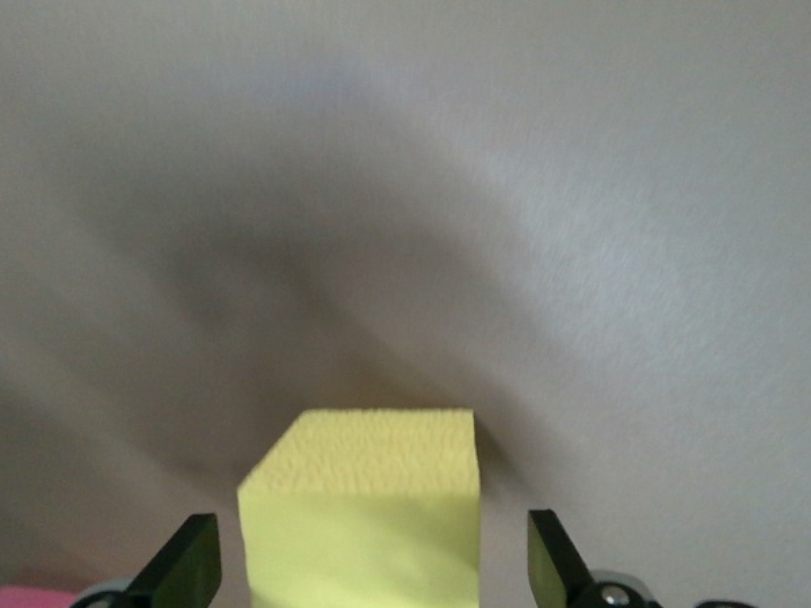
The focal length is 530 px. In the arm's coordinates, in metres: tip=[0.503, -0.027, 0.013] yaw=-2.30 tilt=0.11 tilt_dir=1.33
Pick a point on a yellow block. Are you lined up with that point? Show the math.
Yellow block: pixel (359, 508)
Spot straight below the gripper: (375, 517)
Error right in the image ≈ 0.004 m
Error up in the image ≈ 0.025 m
Image right, in the arm's axes = (cos(yaw), sin(yaw)) = (cos(-2.30), sin(-2.30)) = (-0.666, -0.746)
Image up, in the arm's axes = (-sin(yaw), cos(yaw)) = (0.746, -0.666)
Move = error right · image right + error up · image up = 0.004 · (-0.666, -0.746) + 0.025 · (0.746, -0.666) = (0.016, -0.020) m
New position = tip + move = (0.503, -0.027) + (0.016, -0.020) = (0.519, -0.047) m
Distance to move = √(0.016² + (-0.020)²) = 0.026 m
Lined up (within 0.02 m)? 0.026 ≥ 0.02, so no
